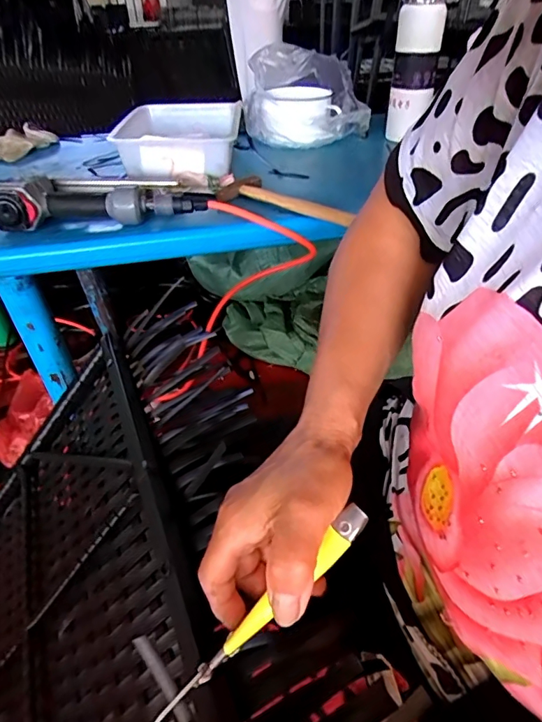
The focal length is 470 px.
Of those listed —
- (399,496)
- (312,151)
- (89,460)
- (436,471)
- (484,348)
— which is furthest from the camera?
(312,151)

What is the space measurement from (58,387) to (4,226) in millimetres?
295

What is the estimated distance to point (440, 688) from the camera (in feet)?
0.87

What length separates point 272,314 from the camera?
117.8cm

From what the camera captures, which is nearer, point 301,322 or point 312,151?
point 312,151

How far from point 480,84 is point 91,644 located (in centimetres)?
45.5

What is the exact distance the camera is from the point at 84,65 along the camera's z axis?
61.43 inches

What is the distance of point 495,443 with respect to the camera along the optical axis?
0.20m

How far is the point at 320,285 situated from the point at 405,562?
98.0 centimetres

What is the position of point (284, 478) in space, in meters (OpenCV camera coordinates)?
(0.007, 0.061, 0.239)

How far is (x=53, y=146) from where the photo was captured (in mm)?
995

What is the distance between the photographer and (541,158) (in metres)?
0.19

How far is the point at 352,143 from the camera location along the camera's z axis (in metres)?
0.97

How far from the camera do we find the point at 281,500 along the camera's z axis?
23.1 centimetres

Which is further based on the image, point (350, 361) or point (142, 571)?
point (142, 571)

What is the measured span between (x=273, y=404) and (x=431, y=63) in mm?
751

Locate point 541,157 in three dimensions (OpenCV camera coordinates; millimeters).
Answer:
(113, -85, 193)

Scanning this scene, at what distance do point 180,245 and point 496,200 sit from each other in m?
0.50

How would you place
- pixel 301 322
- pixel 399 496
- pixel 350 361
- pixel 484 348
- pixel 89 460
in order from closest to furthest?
pixel 484 348 → pixel 350 361 → pixel 399 496 → pixel 89 460 → pixel 301 322

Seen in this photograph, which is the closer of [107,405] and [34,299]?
[107,405]

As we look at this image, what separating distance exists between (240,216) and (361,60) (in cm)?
116.4

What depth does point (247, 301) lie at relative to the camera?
1.27m

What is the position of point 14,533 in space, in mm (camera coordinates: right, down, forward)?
(-304, 204, 550)
